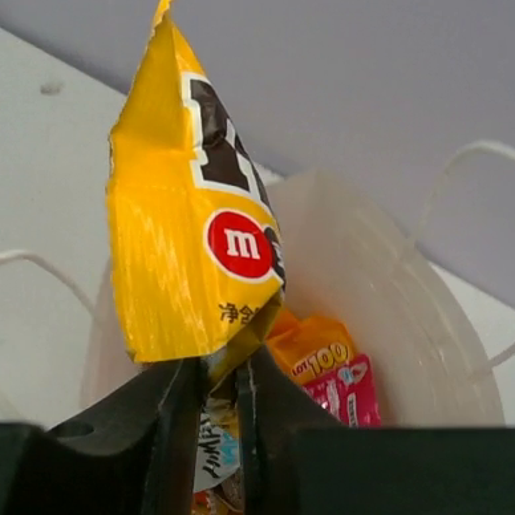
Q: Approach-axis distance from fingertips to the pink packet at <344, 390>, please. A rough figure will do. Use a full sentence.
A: Looking down the gripper's axis, the fingertips are behind the pink packet at <344, 390> by 9 cm.
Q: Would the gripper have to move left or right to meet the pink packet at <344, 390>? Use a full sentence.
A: With respect to the fingers, the pink packet at <344, 390> is located on the right.
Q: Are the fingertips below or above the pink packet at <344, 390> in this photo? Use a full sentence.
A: The fingertips appear above the pink packet at <344, 390> in the photo.
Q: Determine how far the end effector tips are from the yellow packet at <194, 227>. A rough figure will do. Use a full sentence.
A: The distance separating the yellow packet at <194, 227> from the fingertips is 5 cm.
